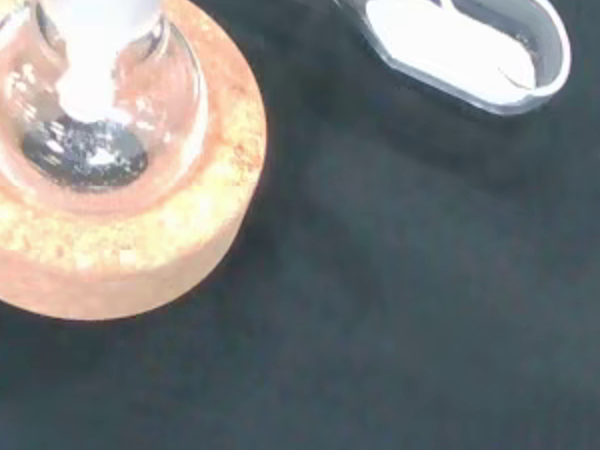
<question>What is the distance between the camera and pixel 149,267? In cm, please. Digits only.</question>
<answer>26.9</answer>
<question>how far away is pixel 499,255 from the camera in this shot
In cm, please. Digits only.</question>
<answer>32.2</answer>
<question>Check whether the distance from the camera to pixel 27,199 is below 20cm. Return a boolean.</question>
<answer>false</answer>
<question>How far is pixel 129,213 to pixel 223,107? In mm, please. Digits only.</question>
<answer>35</answer>
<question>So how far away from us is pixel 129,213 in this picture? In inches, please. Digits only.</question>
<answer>10.7</answer>
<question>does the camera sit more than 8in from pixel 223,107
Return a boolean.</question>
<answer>true</answer>
